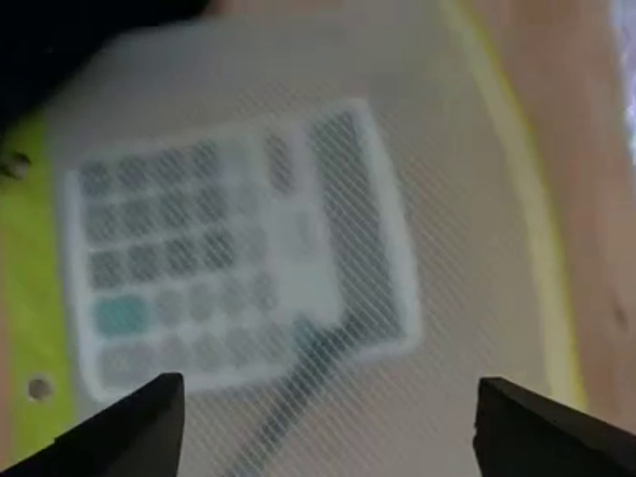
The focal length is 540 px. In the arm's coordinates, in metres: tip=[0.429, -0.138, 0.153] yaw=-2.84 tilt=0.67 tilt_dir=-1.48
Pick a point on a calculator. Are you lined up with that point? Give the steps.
Calculator: pixel (228, 248)
Where the gripper would land if it went straight down: (240, 437)
Error right in the image ≈ -0.008 m
Error up in the image ≈ 0.091 m
Image right, in the arm's axes = (cos(yaw), sin(yaw)) = (cos(-2.84), sin(-2.84)) = (-0.955, -0.297)
Image up, in the arm's axes = (-sin(yaw), cos(yaw)) = (0.297, -0.955)
Move = error right * image right + error up * image up = -0.008 * (-0.955, -0.297) + 0.091 * (0.297, -0.955) = (0.035, -0.085) m
Target = tip + move = (0.429, -0.138) + (0.035, -0.085) = (0.464, -0.223) m
Length of the move = sqrt(0.035^2 + (-0.085)^2) = 0.092 m
Lined up (within 0.02 m)? 0.092 >= 0.02, so no
